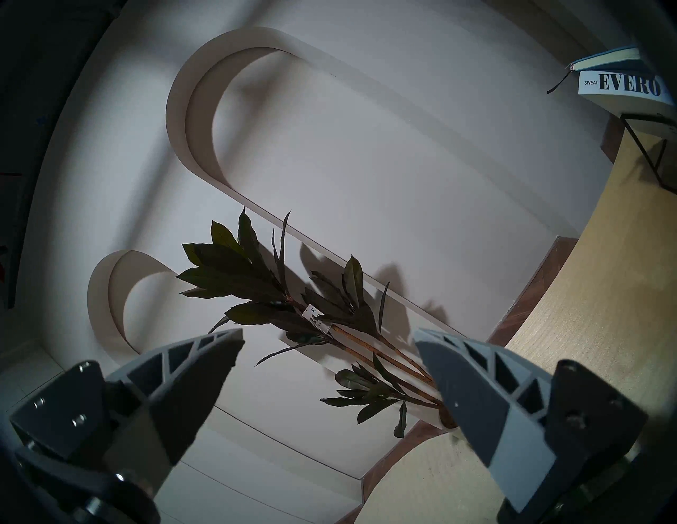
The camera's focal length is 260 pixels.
- How far does point 158,280 lie from the point of view of this shot?
- 1470mm.
- Between point 319,48 and point 585,254, which is nearer the lens?
- Point 585,254.
- How far from the camera would you say point 264,385 is?
- 1533mm.
- what is distance of point 570,285 to the camera
- 346mm.
- Which one is closer to the lens, point 125,251 or point 426,28, in this image?
- Point 426,28.
